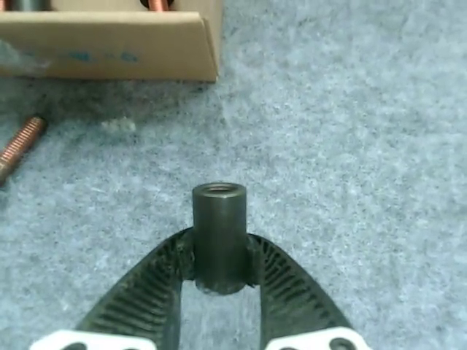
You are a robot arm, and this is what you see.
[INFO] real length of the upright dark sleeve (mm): 38
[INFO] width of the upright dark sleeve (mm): 19
